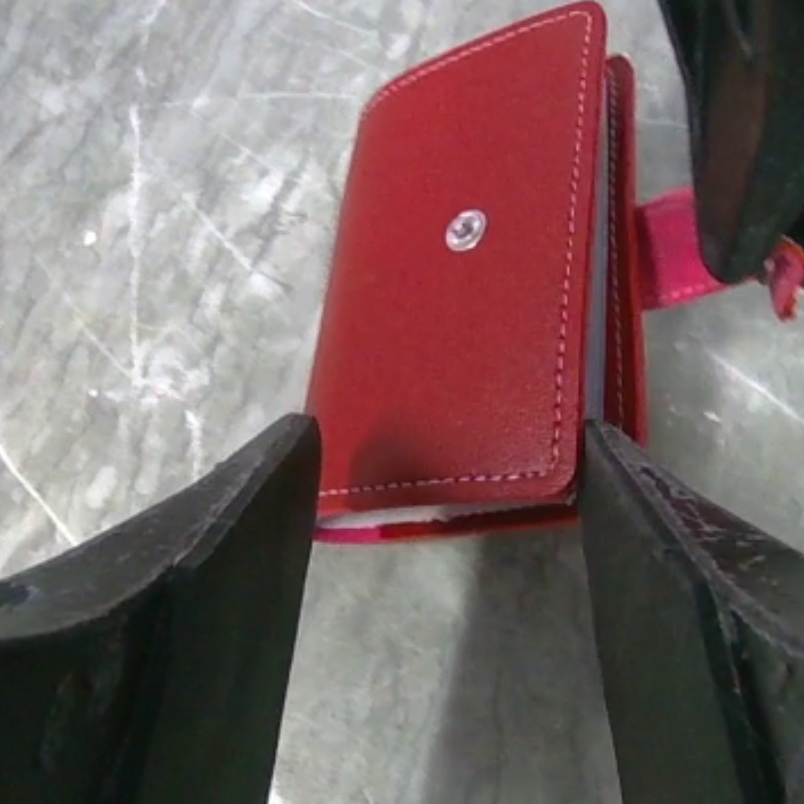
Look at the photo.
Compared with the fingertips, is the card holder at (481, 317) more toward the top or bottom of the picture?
top

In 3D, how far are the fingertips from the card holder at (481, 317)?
2.3 cm

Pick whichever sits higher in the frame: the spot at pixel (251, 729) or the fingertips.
the fingertips

